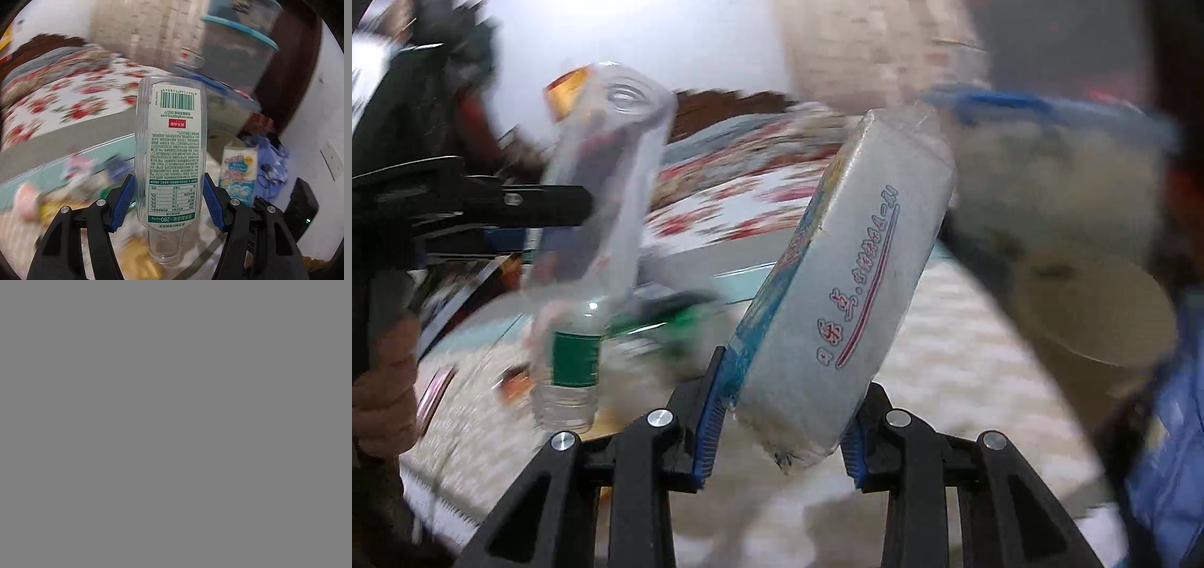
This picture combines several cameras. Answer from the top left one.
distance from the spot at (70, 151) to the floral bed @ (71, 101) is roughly 506 millimeters
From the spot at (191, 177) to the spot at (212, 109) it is 523 millimeters.
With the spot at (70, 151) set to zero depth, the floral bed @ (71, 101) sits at 302 millimeters.
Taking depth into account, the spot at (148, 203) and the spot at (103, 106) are 650 millimeters apart.
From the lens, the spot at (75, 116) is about 495 millimeters away.
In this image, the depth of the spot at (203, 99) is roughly 108 millimeters.
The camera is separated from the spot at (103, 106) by 603 millimeters.
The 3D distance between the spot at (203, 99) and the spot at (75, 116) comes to 610 millimeters.
